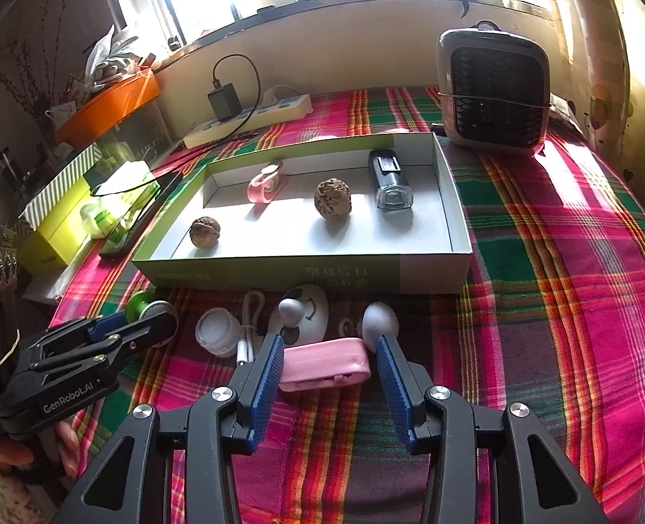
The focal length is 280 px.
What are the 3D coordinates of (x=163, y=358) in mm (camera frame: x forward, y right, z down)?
(164, -113, 68)

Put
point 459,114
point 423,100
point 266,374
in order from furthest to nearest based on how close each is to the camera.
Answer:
point 423,100 → point 459,114 → point 266,374

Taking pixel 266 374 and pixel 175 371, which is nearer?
pixel 266 374

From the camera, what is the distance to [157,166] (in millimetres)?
473

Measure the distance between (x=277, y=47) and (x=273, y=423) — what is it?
59.4 cm

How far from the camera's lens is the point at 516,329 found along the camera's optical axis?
12.2 centimetres

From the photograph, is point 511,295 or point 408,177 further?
point 408,177

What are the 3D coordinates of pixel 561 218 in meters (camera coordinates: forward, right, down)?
(0.161, 0.195, -0.038)

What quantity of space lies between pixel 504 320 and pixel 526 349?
2.2 centimetres

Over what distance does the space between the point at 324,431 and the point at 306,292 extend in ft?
0.24

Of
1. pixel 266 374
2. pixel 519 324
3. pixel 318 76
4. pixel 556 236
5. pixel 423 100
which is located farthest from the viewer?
pixel 318 76

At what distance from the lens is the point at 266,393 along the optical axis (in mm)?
84

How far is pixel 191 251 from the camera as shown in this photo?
230 mm

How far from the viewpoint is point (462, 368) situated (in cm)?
11.9

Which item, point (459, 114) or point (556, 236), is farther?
point (459, 114)

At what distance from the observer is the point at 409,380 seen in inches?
3.22

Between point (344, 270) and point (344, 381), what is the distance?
57 millimetres

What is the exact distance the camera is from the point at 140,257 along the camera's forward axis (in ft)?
0.64

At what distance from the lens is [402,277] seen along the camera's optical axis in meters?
0.14

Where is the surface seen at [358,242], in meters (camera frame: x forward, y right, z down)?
(0.190, 0.025, -0.014)

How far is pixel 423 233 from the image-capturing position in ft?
0.59

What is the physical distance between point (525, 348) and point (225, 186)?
0.32 metres

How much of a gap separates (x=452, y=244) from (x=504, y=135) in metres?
0.15
